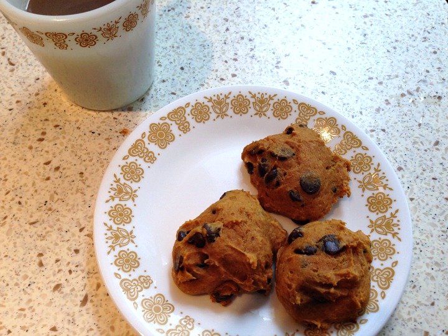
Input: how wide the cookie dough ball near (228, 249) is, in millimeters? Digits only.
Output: 56
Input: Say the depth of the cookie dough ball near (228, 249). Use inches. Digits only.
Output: 11.6
